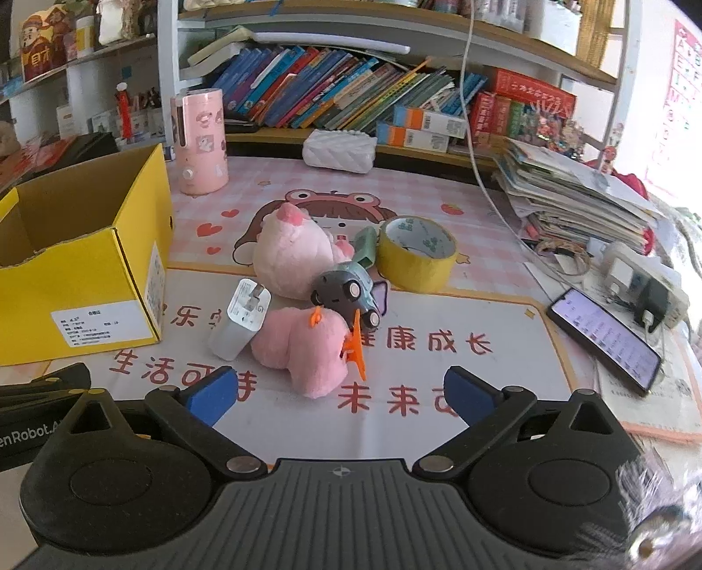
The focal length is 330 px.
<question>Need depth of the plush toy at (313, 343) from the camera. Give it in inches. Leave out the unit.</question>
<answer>8.4</answer>
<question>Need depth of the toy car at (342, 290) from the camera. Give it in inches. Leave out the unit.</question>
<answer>9.6</answer>
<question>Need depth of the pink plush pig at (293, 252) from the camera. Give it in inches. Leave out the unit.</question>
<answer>10.2</answer>
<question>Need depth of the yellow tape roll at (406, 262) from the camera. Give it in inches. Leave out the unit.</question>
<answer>12.4</answer>
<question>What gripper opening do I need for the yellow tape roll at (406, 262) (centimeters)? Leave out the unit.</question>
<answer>8.0</answer>
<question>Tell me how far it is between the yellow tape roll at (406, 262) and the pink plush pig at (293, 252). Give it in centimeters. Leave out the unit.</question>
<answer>11.6</answer>
